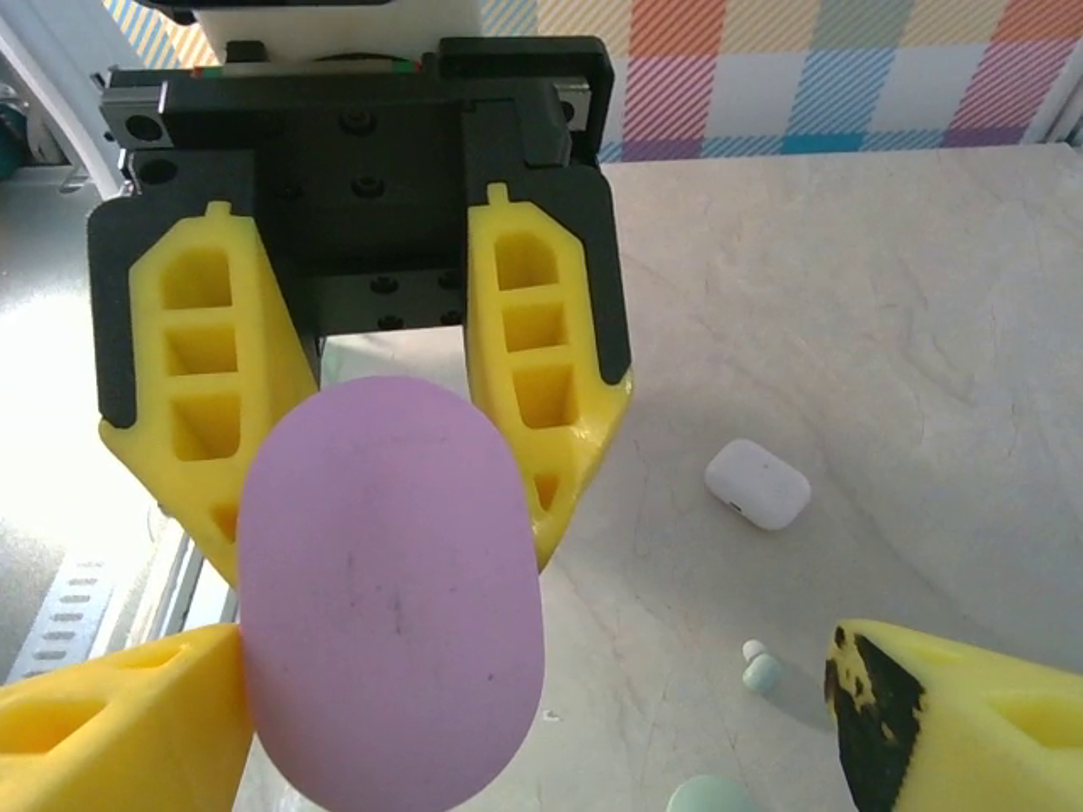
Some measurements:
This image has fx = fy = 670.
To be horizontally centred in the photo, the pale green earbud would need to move left.
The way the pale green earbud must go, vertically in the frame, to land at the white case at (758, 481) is up.
